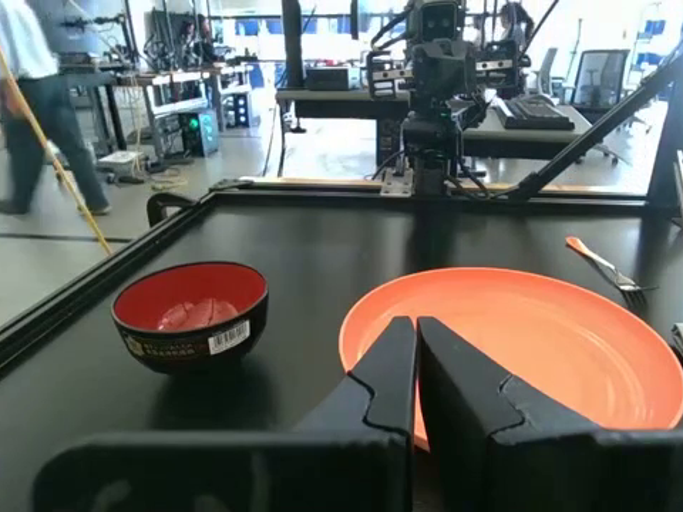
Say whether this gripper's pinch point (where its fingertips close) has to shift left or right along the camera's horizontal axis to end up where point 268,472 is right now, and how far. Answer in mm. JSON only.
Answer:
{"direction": "left", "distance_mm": 24}

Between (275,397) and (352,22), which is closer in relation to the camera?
(275,397)

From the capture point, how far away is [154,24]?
13.998 ft

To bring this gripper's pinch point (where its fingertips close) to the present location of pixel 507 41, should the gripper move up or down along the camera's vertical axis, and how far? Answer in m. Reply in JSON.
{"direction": "up", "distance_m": 0.276}

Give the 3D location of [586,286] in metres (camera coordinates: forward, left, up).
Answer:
(0.486, -0.270, -0.034)

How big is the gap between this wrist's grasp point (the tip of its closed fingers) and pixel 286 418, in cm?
25.1

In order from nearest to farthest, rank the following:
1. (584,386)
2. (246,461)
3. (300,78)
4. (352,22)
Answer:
(246,461) → (584,386) → (352,22) → (300,78)

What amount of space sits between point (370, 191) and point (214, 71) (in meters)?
4.328

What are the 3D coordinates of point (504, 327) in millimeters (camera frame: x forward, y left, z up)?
(403, -146, -65)

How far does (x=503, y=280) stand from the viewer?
448 mm

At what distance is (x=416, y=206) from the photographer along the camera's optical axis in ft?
2.469

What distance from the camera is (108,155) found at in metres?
4.590

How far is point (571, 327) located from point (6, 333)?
50.1 centimetres

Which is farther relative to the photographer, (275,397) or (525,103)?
(525,103)

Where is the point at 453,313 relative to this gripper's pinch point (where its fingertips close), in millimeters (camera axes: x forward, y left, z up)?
(316, -87, -34)

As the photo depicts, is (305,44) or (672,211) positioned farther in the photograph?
(305,44)

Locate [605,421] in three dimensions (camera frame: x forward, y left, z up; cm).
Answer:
(29.3, -17.7, -11.1)

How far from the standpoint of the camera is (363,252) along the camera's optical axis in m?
0.596

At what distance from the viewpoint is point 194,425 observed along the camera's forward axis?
1.086ft

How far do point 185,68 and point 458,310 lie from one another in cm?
471.2

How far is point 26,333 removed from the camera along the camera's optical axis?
43.8cm

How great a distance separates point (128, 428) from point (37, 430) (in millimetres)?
65

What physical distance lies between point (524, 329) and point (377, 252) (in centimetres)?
23.7

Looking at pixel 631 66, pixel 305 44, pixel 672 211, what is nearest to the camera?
pixel 672 211

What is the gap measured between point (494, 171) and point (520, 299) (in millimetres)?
681

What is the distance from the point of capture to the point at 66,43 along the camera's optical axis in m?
3.804

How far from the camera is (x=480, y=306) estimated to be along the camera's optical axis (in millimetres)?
432
